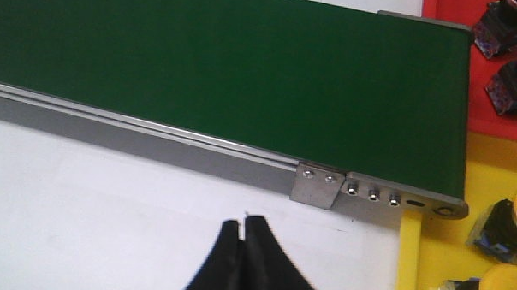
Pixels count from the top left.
### If the yellow tray located at (436, 255) stays put, must the gripper move to the right to align with it?
yep

### In what sideways direction, relative to this photo, does the yellow button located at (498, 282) have to be moved to line up with the gripper?
left

